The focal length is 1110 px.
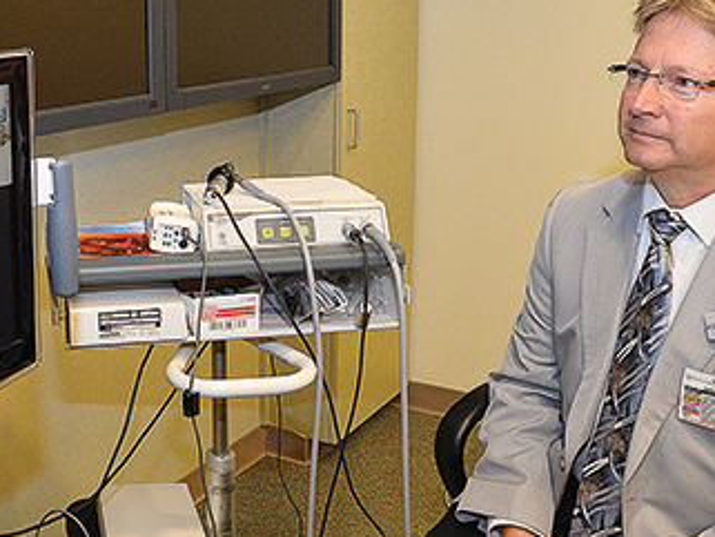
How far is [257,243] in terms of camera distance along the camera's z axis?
1707 millimetres

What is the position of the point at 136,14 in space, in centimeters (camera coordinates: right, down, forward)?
(-44, -51, 219)

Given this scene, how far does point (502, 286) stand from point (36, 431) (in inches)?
70.0

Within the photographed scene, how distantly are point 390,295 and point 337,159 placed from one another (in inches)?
55.2

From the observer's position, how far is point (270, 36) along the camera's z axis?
271 centimetres

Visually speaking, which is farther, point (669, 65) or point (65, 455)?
point (65, 455)

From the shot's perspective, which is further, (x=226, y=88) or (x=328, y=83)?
(x=328, y=83)

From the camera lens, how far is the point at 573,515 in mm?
1882

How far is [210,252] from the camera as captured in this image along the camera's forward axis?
66.6 inches

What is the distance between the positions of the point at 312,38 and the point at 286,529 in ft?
4.29

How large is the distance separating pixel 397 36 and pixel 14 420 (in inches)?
70.5

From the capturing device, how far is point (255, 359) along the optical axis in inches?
126

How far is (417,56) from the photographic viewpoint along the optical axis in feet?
12.1

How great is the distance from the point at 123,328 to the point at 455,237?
220 cm

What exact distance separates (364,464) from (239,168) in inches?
37.9

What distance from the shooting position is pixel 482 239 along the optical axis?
12.2ft

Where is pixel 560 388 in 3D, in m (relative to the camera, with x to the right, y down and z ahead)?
(0.34, 0.21, 2.00)

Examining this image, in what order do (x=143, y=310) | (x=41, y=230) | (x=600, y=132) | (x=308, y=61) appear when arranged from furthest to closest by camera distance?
(x=600, y=132) → (x=308, y=61) → (x=41, y=230) → (x=143, y=310)

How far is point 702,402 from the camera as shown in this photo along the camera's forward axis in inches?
68.5

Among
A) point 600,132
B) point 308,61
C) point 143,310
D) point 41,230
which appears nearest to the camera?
point 143,310

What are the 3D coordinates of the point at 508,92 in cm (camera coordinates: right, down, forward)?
(45, -55, 358)

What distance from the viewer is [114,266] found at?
1635mm
